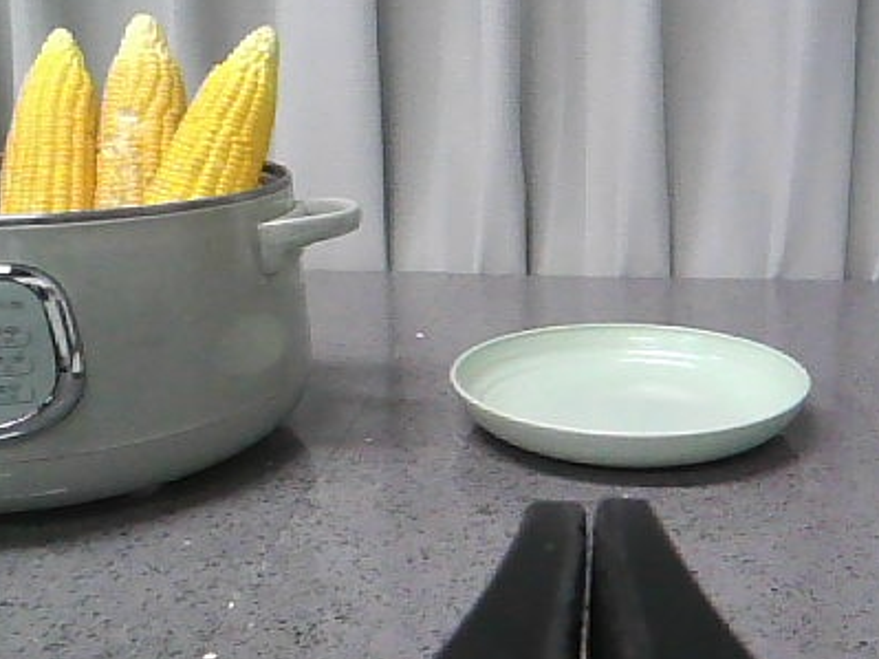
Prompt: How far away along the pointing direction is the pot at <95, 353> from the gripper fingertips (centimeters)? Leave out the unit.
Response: 31.1

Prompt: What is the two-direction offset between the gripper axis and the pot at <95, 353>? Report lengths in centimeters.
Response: 20.1 to the left, 10.8 down

